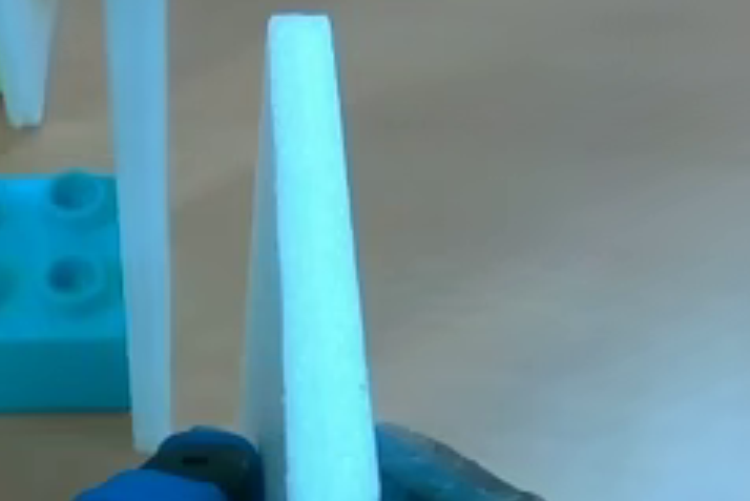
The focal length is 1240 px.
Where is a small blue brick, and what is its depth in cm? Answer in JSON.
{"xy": [17, 313], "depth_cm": 17.0}
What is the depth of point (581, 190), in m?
0.213
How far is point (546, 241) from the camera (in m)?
0.207
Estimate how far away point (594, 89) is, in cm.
22.5
